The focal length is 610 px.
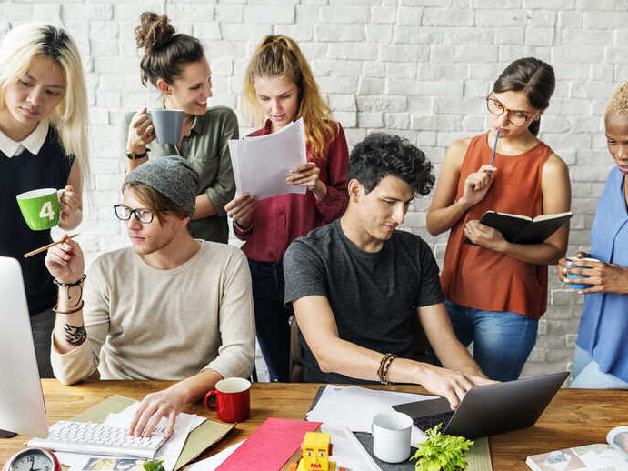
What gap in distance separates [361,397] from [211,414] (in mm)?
390

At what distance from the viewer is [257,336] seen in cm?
253

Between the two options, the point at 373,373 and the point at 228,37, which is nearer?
the point at 373,373

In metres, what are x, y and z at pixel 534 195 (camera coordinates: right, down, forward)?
(0.78, -0.14, 2.16)

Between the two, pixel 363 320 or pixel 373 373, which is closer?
pixel 373 373

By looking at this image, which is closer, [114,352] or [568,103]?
[114,352]

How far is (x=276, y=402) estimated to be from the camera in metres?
1.56

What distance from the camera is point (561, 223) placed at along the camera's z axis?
201 cm

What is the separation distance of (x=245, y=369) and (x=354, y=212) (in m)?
0.61

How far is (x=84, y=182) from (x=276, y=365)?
1033 millimetres

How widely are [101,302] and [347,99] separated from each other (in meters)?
1.69

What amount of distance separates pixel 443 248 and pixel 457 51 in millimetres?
978

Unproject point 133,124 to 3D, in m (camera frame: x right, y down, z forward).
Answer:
(-0.66, -0.40, 2.22)

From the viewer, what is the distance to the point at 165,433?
137 cm

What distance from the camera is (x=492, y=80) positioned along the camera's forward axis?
2995 mm

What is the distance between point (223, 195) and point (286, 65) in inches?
21.8

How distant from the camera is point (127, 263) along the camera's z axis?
72.8 inches

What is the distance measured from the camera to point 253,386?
165 cm

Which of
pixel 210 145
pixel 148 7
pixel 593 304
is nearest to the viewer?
pixel 593 304

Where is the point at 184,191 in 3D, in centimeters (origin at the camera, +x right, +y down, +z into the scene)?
(-38, -13, 180)

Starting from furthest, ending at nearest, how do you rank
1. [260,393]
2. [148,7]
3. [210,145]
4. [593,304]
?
[148,7] → [210,145] → [593,304] → [260,393]

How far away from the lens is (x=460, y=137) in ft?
10.1

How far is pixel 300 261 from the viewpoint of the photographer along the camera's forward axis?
191cm
